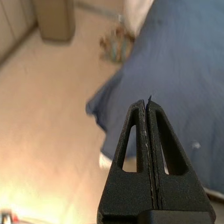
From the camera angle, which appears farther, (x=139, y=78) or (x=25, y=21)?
(x=25, y=21)

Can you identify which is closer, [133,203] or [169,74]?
[133,203]

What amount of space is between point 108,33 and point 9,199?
896 mm

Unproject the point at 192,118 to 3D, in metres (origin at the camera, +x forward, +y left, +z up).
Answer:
(0.329, -0.127, -0.010)

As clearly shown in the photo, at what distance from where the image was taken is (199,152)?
14.07 inches

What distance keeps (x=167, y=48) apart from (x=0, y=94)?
2.595 feet

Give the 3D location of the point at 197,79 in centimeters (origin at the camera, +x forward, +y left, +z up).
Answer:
(32.8, -13.5, 5.2)

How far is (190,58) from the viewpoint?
33.6cm

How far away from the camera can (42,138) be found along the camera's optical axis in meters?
0.826

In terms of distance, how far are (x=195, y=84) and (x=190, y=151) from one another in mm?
117

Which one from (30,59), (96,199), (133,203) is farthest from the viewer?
(30,59)

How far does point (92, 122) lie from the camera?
2.866ft

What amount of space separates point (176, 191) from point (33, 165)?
2.565 ft

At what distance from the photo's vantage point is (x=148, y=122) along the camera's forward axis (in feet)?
0.354

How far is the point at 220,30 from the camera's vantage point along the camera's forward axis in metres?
0.389

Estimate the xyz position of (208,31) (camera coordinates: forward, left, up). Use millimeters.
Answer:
(381, -177, 148)

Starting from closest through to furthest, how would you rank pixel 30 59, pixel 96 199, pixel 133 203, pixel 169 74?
1. pixel 133 203
2. pixel 169 74
3. pixel 96 199
4. pixel 30 59

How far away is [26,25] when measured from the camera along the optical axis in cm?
107.8

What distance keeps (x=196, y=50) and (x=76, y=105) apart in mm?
638

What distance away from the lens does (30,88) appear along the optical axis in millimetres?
934

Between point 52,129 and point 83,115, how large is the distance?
0.428 feet

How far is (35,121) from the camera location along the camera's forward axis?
860 millimetres

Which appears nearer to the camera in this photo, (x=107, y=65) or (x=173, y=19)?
(x=173, y=19)
